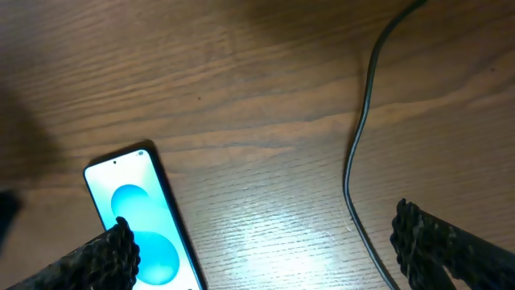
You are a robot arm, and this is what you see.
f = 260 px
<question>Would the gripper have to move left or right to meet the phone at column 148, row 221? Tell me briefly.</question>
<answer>Should be left.</answer>
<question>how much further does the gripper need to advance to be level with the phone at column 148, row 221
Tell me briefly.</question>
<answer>11.6 centimeters forward.</answer>
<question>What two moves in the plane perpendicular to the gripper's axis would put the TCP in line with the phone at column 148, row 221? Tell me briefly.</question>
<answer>Shift 9.9 centimeters left and 9.4 centimeters down.</answer>
